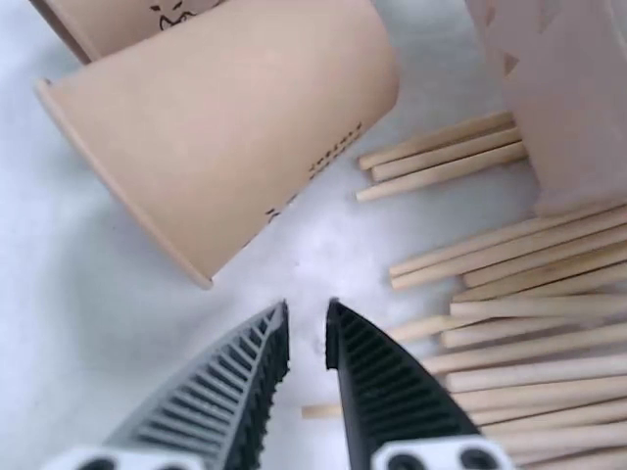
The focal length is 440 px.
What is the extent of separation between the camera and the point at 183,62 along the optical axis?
11.9cm

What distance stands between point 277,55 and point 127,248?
106 mm

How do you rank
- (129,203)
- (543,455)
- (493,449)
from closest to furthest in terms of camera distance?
(493,449) < (129,203) < (543,455)

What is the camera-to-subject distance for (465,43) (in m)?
0.18

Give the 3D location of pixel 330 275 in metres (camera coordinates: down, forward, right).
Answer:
(0.015, 0.170, 0.006)

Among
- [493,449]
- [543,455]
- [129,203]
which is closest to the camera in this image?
[493,449]

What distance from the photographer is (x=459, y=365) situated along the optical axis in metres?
0.16

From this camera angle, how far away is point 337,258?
0.17 metres

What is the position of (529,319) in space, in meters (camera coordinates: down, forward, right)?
(0.029, 0.156, 0.076)

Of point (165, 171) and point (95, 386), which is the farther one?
point (95, 386)

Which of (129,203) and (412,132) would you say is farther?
(412,132)

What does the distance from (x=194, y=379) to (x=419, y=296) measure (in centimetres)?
9.5

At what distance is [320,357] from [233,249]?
0.192ft

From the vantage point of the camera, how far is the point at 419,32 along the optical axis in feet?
0.60

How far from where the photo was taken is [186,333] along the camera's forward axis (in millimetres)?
172

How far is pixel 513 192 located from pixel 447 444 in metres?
0.12

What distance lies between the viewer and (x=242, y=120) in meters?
0.12

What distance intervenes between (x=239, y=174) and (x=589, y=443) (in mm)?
139

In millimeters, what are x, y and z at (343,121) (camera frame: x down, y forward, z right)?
(-37, 143, 9)

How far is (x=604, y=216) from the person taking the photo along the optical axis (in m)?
0.16

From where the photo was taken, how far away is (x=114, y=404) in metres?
0.17

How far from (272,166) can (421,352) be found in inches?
3.49

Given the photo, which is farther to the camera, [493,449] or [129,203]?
[129,203]
